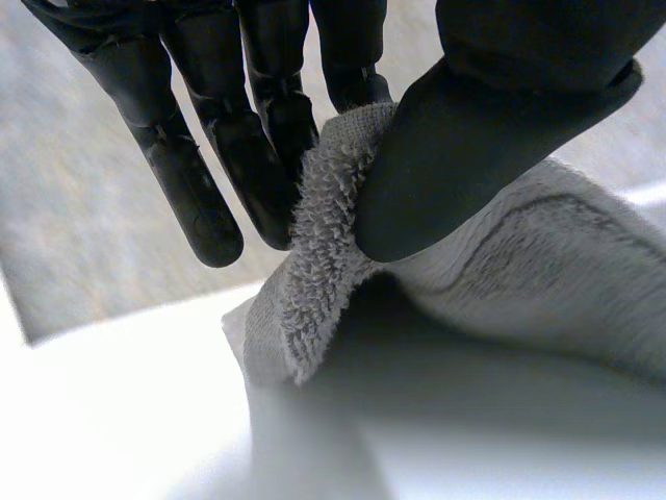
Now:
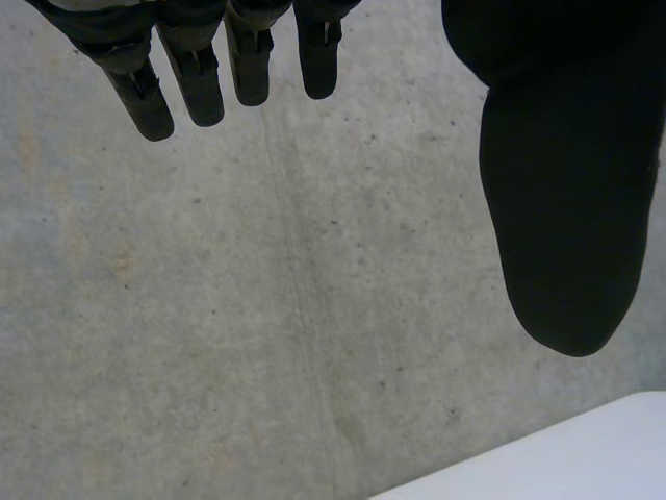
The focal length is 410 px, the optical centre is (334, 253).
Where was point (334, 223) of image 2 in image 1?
out of view
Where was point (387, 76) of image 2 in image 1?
out of view
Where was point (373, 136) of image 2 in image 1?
out of view
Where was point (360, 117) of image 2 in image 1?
out of view
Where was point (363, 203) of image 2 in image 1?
out of view
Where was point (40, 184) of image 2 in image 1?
out of view
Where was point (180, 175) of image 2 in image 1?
out of view
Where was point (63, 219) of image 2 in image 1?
out of view
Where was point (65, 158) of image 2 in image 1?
out of view
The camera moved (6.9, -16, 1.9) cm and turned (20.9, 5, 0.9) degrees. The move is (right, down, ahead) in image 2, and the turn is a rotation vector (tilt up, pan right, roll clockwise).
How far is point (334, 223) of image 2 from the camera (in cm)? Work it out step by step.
Same point in image 1: out of view, so can't triangulate
Depth ≈ 68.4 cm
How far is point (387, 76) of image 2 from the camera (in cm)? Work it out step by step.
Same point in image 1: out of view, so can't triangulate
Depth ≈ 77.0 cm
